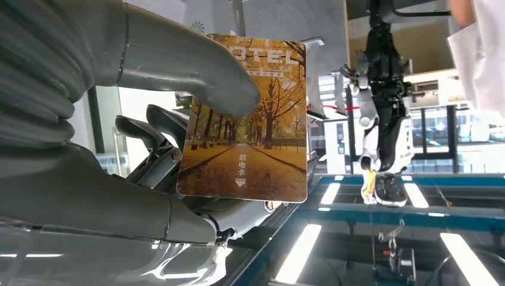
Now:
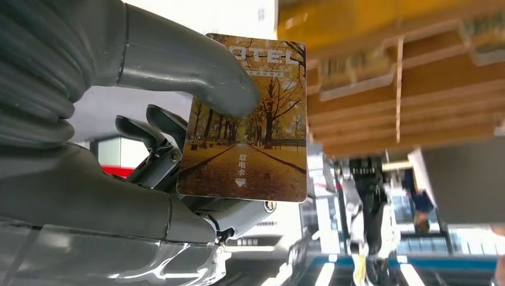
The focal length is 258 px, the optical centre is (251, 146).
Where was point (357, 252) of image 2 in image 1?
[367, 168]
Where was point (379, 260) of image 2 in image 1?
[390, 176]
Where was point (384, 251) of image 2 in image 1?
[396, 166]
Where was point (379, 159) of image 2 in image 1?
[401, 69]
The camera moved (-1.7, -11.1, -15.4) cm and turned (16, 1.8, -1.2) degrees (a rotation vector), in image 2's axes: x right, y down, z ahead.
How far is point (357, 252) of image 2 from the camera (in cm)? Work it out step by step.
Match in image 1: (367, 168)
Lens distortion: small
Without the rotation = (367, 168) rotated by (-16, -1.8, 1.2) degrees = (363, 246)
Shift in x = 363 - 357 = 6 px, too small to triangulate
Depth by eye ≈ 184.6 cm
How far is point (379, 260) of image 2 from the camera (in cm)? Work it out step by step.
Match in image 1: (390, 176)
Lens distortion: small
Without the rotation = (390, 176) rotated by (-16, -1.8, 1.2) degrees = (388, 255)
Shift in x = 388 - 379 = 9 px, too small to triangulate
Depth by eye ≈ 202.2 cm
